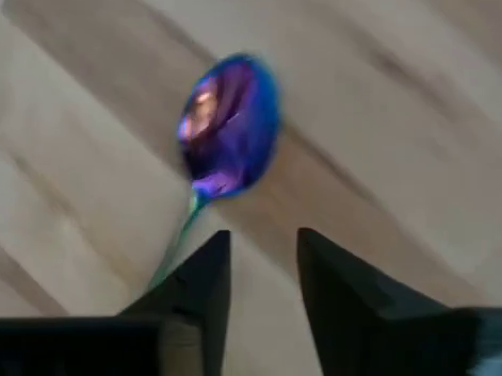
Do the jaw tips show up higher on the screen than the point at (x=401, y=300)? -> yes
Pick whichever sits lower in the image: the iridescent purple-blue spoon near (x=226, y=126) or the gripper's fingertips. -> the gripper's fingertips
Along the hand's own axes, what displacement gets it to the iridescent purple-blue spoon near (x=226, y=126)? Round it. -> left 1 cm, up 3 cm, forward 2 cm
